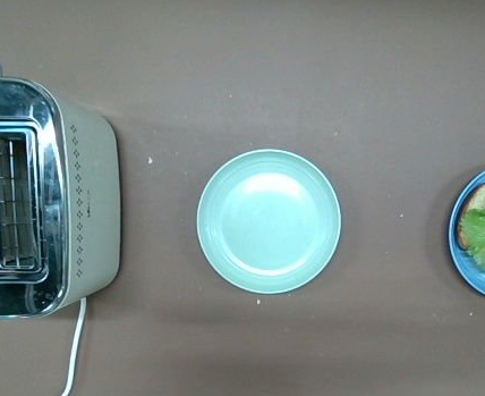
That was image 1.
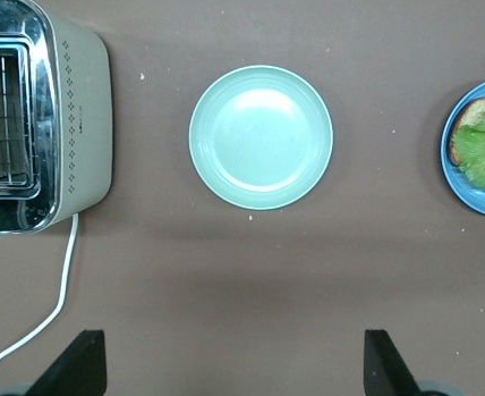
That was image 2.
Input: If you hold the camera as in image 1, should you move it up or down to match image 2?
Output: down
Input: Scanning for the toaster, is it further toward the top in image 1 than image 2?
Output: no
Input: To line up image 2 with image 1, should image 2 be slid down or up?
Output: down
